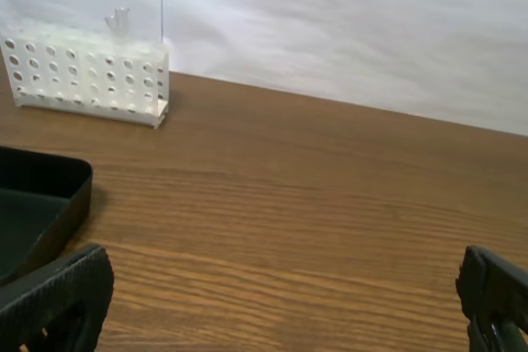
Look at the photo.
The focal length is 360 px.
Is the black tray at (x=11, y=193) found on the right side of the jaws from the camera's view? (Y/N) N
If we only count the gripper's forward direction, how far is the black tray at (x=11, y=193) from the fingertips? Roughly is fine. Roughly 0.19 meters ahead of the tips.
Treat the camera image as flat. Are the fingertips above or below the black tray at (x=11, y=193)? The fingertips appear below the black tray at (x=11, y=193) in the camera image.
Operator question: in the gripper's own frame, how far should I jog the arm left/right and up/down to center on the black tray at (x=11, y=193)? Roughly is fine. It's 0.25 meters left and 0.11 meters down in the gripper's frame.
